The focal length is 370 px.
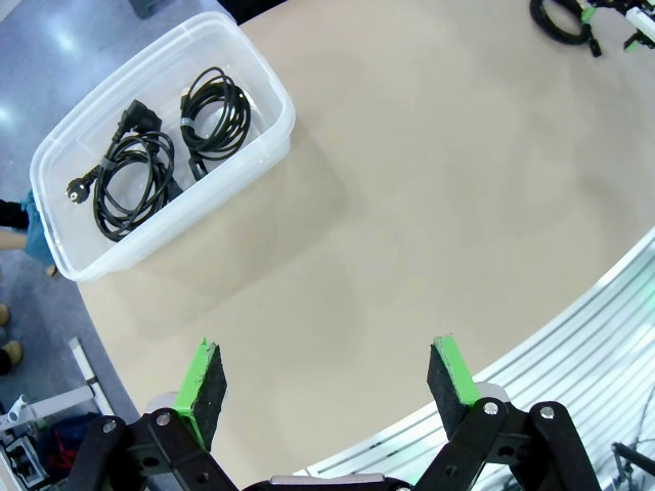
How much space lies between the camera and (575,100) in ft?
1.434

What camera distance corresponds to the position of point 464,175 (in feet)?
1.456

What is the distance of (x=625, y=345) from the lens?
538 mm

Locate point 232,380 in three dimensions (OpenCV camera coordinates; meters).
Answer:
(-0.120, 0.163, 0.448)

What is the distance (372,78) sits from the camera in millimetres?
464

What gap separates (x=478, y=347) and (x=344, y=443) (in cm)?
20.8

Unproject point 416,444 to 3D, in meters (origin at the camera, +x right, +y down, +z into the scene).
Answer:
(0.152, 0.326, 0.562)

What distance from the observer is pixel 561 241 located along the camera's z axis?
42.5cm

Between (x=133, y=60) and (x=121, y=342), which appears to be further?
(x=121, y=342)

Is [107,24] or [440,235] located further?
[107,24]

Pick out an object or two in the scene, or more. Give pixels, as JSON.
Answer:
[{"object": "clear plastic rectangular bin", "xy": [269, 138]}]

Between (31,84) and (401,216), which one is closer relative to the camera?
(401,216)

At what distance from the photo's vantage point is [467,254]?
0.436 m

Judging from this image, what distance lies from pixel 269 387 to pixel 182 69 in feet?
1.410

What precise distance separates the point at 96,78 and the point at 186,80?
1592mm

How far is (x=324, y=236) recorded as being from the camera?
1.485 feet

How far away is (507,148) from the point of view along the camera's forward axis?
44.1 cm

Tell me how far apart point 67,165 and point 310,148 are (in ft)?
1.129
